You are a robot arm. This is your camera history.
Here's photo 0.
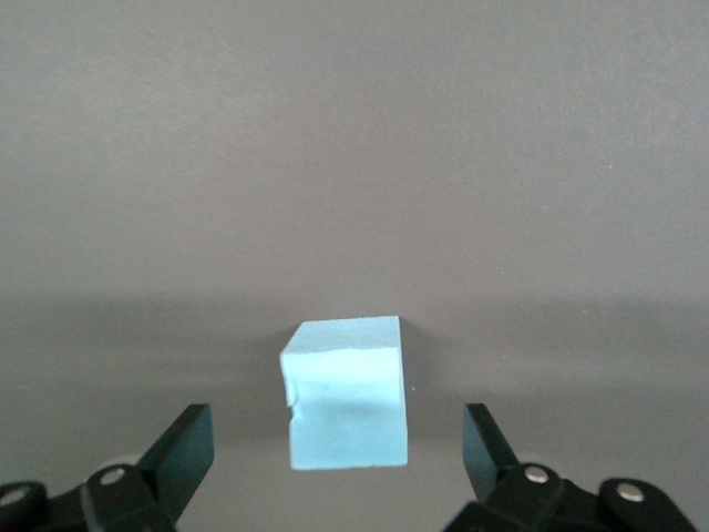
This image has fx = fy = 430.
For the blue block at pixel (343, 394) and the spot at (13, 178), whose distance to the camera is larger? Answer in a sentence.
Given the blue block at pixel (343, 394) and the spot at (13, 178), the farther one from the lens is the spot at (13, 178).
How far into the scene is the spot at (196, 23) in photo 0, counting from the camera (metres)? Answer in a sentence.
The camera is separated from the spot at (196, 23) in photo 0 by 0.235 metres.
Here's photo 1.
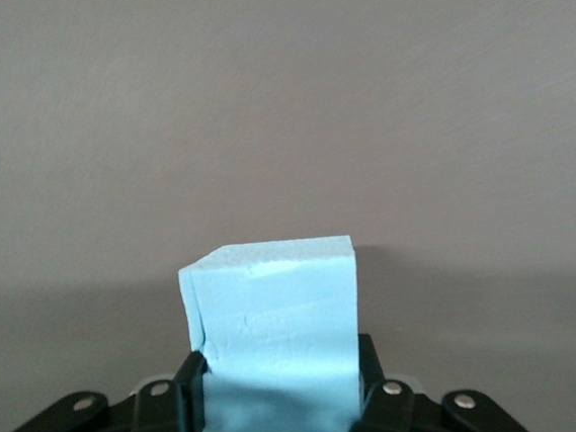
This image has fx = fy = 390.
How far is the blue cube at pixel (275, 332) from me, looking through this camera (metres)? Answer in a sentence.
The camera sees the blue cube at pixel (275, 332) at a depth of 0.125 metres.
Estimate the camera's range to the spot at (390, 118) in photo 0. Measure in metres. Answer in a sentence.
The spot at (390, 118) in photo 0 sits 0.240 metres from the camera.
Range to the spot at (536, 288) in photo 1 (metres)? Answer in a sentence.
Seen from the camera, the spot at (536, 288) in photo 1 lies at a depth of 0.207 metres.
